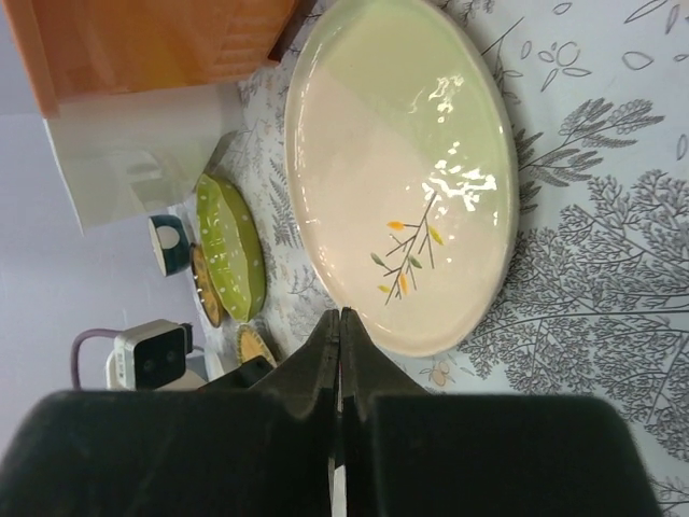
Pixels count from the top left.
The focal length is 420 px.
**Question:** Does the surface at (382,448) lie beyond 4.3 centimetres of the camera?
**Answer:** no

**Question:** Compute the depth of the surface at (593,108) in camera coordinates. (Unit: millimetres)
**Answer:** 149 millimetres

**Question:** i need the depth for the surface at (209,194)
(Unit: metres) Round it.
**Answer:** 0.56 metres

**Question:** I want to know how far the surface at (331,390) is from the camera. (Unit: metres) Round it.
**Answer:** 0.08 metres

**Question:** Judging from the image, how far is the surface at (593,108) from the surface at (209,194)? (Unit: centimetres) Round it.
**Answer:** 50 centimetres

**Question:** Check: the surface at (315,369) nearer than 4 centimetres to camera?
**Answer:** no

